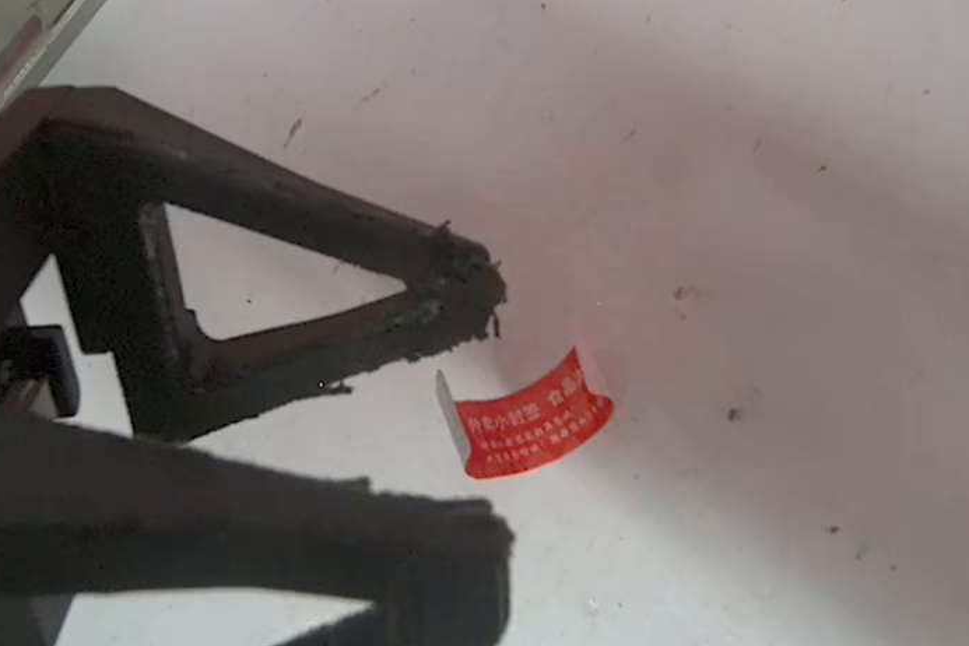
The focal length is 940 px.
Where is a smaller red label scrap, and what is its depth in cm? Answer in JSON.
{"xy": [520, 431], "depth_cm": 24.3}
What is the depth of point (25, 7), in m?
0.427
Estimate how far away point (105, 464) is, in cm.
10.3
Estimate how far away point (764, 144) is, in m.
0.233
